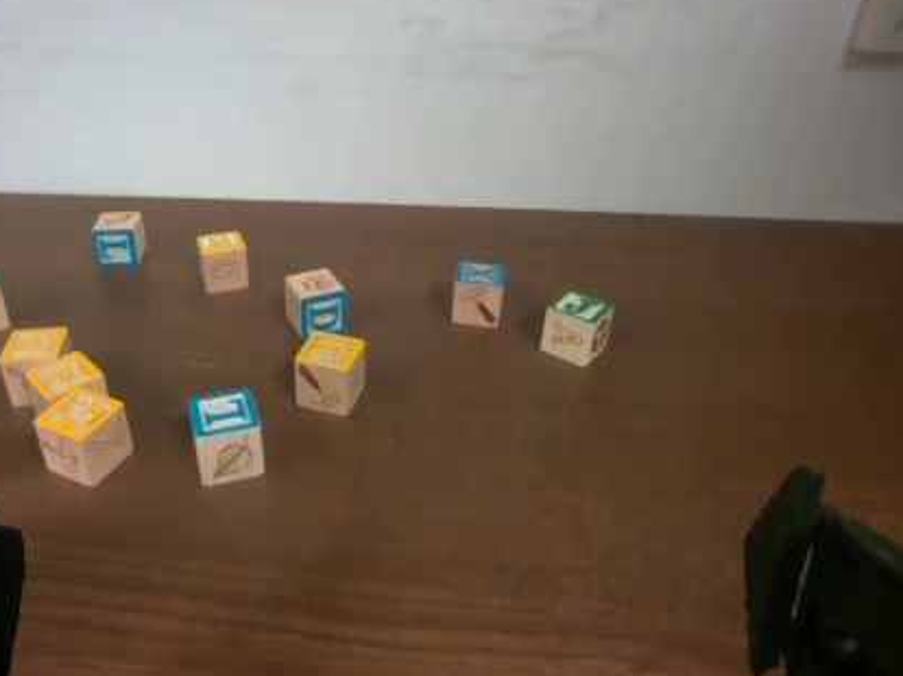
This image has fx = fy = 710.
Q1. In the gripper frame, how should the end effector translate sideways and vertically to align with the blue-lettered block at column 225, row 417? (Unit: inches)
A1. Left 2.3 inches and down 4.8 inches

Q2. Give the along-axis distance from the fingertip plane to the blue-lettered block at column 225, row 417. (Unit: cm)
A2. Roughly 20.6 centimetres

